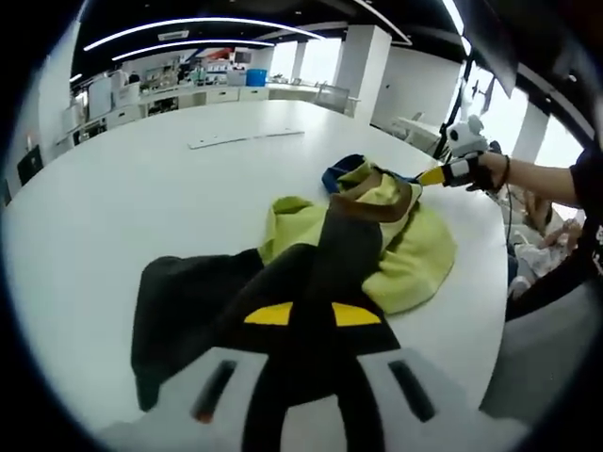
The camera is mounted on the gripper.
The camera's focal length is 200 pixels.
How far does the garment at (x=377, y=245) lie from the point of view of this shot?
Somewhere near 16.8 centimetres.

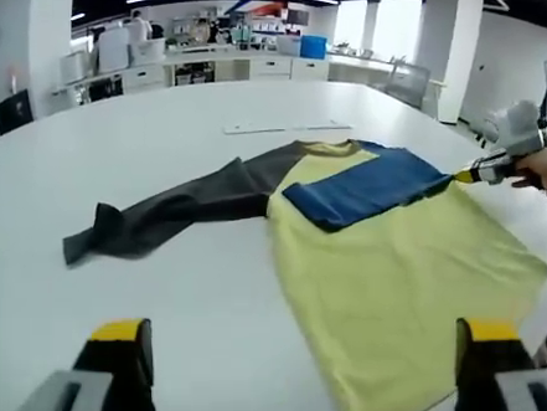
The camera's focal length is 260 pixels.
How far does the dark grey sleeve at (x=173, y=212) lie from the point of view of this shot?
Somewhere near 29.9 centimetres.

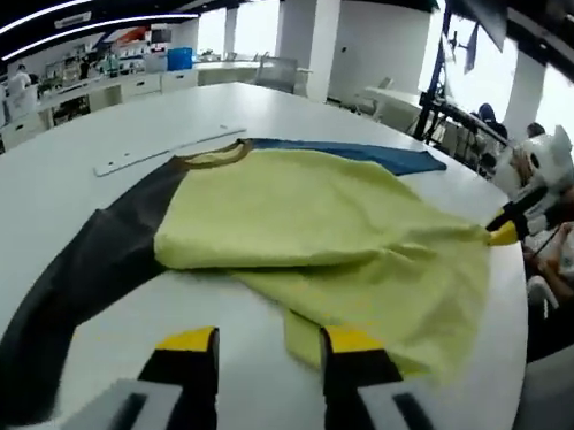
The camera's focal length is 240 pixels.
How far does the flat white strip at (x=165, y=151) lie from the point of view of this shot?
Somewhere near 35.4 centimetres.

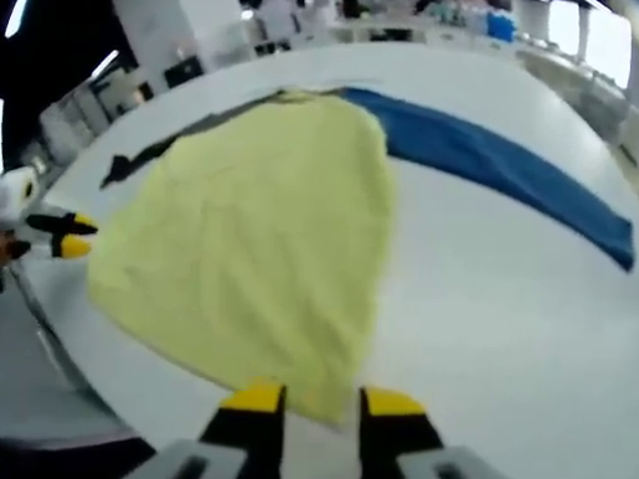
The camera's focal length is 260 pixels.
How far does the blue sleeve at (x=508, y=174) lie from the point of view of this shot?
Somewhere near 18.4 centimetres.

